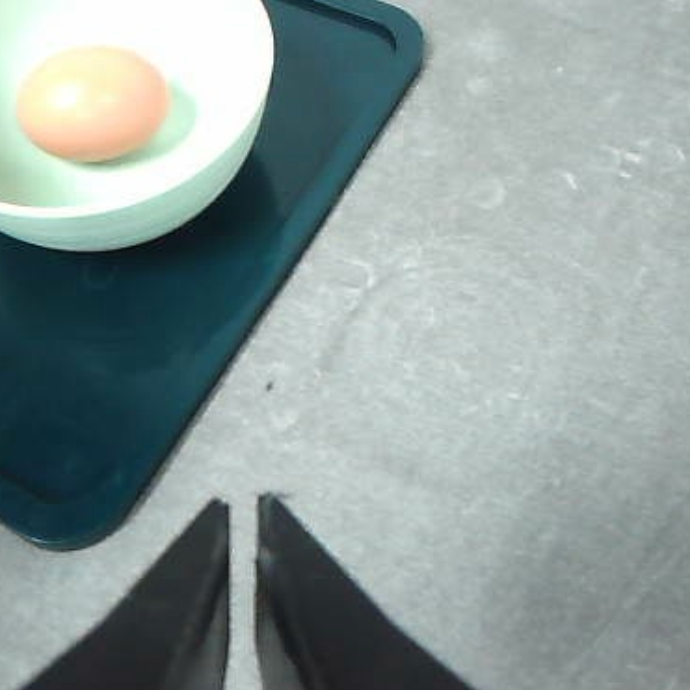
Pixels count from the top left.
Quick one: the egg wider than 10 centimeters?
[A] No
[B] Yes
[A] No
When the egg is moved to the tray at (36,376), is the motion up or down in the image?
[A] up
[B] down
[B] down
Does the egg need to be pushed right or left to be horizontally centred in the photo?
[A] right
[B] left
[A] right
